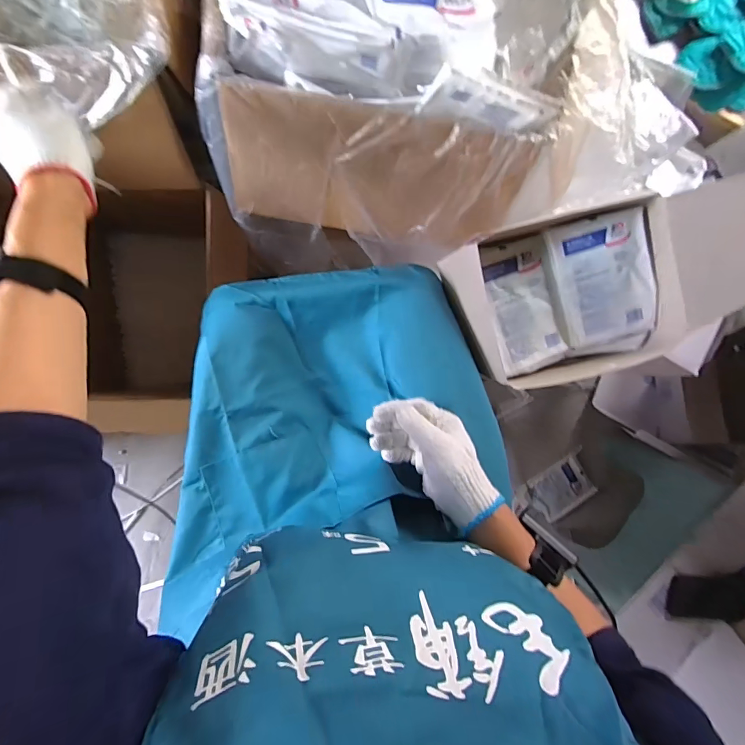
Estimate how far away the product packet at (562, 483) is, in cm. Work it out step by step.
Edge pixels: (531, 509), (585, 472)
Real size ≈ 17.4 cm
Apparent size = √((585 - 531)² + (509 - 472)²) = 65 px
Focal length ≈ 430 px
Depth = focal length · real size / apparent size = 430 · 17.4 / 65 = 115.1 cm
